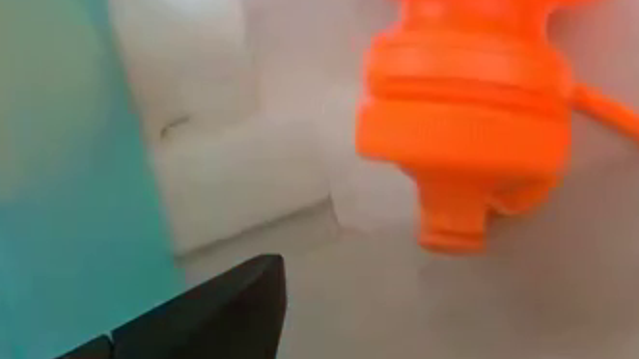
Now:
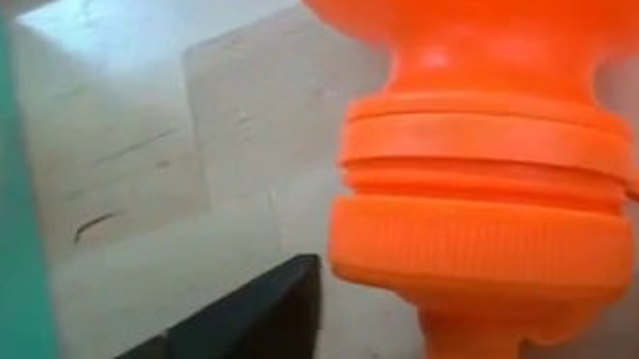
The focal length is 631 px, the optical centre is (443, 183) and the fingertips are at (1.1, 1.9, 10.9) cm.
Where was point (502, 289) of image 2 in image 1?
[471, 165]
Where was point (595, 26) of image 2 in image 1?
out of view
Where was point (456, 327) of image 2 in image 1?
[442, 191]
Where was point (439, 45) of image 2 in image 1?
out of view
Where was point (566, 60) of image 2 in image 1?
[524, 11]
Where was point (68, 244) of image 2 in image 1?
[156, 138]
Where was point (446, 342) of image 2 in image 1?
[436, 202]
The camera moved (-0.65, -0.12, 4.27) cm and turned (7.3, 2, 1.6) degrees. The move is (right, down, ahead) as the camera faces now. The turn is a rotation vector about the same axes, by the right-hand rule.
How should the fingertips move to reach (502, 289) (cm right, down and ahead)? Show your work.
Match in image 1: (471, 165)
Lens distortion: small
Without the rotation = (471, 165) rotated by (-7.3, -2, -1.6) degrees = (450, 245)
Parallax in x = 450 - 502 = -52 px
Pixels from centre = 450 - 443 = 7 px
Depth = (focal length × move right - pixels from centre × move ahead) / parallax = (631 × (-0.65) - 7 × 4.27) / (-52) = (-410.15 - 29.89) / (-52) = -440.04 / (-52) = 8.5 cm
Right of the camera = (x - centre x) × depth / focal length = (502 - 443) × 8.5 / 631 = 0.8 cm
Down from the camera = (y - centre y) × depth / focal length = (289 - 183) × 8.5 / 631 = 1.4 cm
From the fingertips = (right, down, depth) - fingertips = (0.8, 1.4, 8.5) - (1.1, 1.9, 10.9) = (-0.3, -0.5, -2.4) cm
Between the fingers? maybe
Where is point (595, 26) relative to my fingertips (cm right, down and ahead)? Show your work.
Match in image 1: out of view, so can't triangulate
Estimated depth ≈ 9.0 cm
Right of the camera = (x - centre x) × depth / focal length = (595 - 443) × 9.0 / 631 = 2.2 cm
Down from the camera = (y - centre y) × depth / focal length = (26 - 183) × 9.0 / 631 = -2.2 cm
From the fingertips = (right, down, depth) - fingertips = (2.2, -2.2, 9.0) - (1.1, 1.9, 10.9) = (1.1, -4.1, -1.9) cm
Between the fingers? no
